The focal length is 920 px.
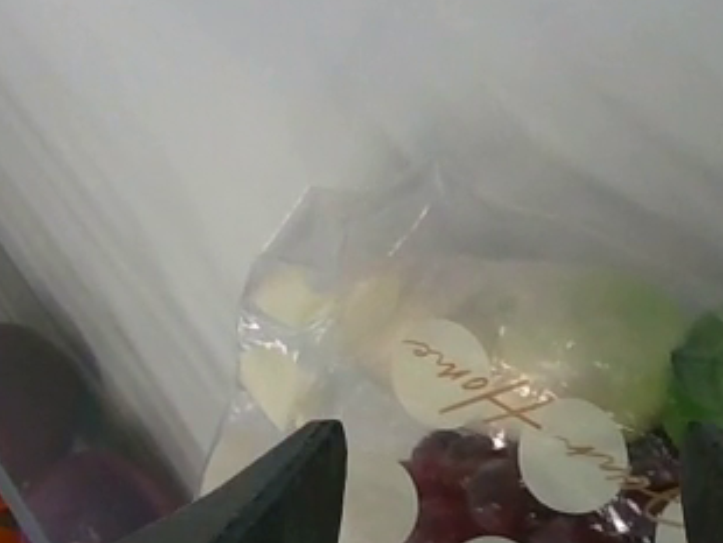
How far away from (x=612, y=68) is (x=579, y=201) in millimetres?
42

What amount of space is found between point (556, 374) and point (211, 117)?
223 mm

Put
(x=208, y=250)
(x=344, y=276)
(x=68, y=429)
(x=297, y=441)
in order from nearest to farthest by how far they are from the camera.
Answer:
1. (x=297, y=441)
2. (x=344, y=276)
3. (x=208, y=250)
4. (x=68, y=429)

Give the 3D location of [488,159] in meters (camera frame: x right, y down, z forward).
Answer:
(0.043, -0.038, 0.309)

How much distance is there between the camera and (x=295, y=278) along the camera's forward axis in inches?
11.89

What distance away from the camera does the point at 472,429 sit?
0.810ft

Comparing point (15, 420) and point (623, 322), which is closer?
point (623, 322)

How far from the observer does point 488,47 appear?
1.001ft

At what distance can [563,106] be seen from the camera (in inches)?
11.30

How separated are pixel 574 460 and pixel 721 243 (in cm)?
7.9

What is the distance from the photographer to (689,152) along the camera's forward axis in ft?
0.847

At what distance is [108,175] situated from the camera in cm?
46.7

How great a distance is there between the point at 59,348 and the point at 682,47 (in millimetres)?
363

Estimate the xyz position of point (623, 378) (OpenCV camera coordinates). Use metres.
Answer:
(0.070, 0.029, 0.236)

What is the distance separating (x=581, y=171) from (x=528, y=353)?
69mm

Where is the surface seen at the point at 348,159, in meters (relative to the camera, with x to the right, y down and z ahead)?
(-0.004, -0.042, 0.355)

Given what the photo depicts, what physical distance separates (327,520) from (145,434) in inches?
13.62

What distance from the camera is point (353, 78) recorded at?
13.76 inches

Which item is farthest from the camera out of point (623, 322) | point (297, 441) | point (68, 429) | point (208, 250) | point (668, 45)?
point (68, 429)

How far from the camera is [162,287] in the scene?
17.57 inches

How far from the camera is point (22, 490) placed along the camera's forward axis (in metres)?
0.423

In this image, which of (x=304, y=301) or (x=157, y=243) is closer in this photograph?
(x=304, y=301)

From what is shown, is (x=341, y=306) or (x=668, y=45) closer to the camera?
(x=668, y=45)
